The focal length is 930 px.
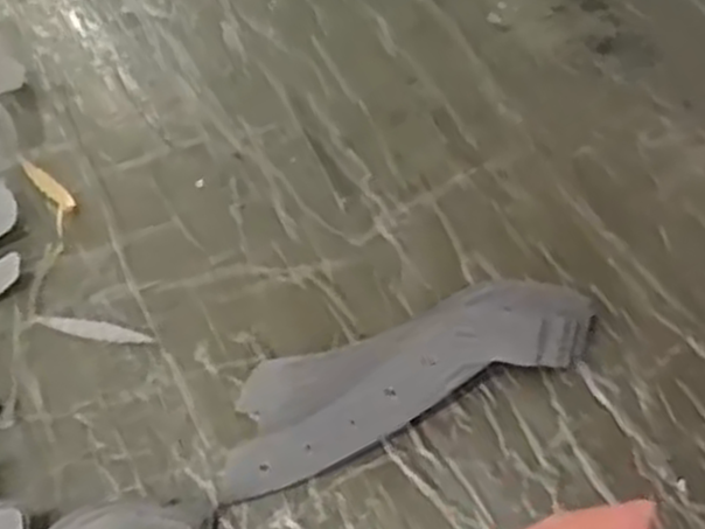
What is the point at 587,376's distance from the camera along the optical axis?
45.9 centimetres

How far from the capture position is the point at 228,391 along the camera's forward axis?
0.472m

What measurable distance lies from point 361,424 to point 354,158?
0.554ft

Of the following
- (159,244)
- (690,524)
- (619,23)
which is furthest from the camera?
(619,23)

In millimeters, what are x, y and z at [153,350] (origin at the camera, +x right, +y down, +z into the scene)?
(-102, 44, 488)

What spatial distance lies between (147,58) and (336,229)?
0.601ft

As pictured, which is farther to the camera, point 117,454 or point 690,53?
point 690,53

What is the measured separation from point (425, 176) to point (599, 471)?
0.619 ft

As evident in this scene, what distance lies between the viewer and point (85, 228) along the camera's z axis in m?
0.529

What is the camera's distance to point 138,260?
51.7 cm

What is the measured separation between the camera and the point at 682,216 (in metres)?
0.505

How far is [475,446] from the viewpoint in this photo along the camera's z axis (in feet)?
1.466

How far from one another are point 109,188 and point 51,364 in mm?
111

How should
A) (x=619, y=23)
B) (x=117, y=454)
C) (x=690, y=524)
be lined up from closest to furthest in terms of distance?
(x=690, y=524) < (x=117, y=454) < (x=619, y=23)

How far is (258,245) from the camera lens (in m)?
0.514

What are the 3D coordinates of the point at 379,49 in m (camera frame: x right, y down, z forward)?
(0.017, -0.136, 0.581)

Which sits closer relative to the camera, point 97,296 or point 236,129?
point 97,296

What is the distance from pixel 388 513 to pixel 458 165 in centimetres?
20.1

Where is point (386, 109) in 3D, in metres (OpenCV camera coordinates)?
(0.021, -0.094, 0.558)

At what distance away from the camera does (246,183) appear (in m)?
0.537

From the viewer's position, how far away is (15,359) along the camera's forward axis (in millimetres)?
491

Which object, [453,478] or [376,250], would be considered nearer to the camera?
[453,478]

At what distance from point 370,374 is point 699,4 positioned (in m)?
0.336
